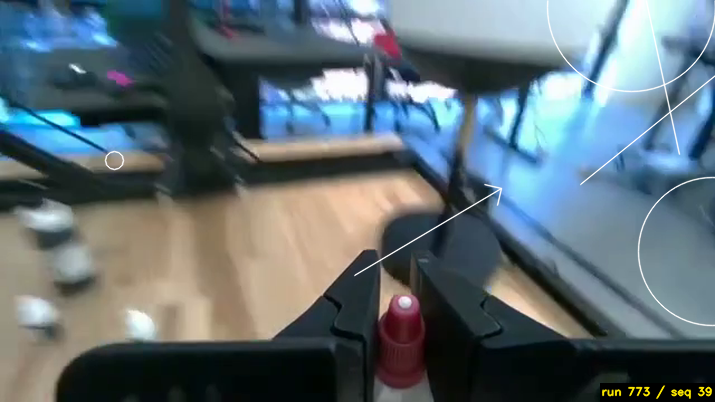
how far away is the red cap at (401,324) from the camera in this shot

It's roughly 0.3 feet from the lens.

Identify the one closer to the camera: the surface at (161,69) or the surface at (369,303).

The surface at (369,303), by the look of it.

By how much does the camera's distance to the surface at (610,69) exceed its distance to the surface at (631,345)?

It's 12.6 feet deeper.

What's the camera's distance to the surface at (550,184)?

The surface at (550,184) sits about 8.3 feet away.

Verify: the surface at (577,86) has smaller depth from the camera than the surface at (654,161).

No.

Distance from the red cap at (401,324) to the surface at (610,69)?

Straight line: 15.9 feet.

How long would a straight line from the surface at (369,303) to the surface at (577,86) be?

I'd say 16.3 feet.

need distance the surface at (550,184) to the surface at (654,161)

About 3.2 feet.

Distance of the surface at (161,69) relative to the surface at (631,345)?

Roughly 1.8 feet in a straight line.

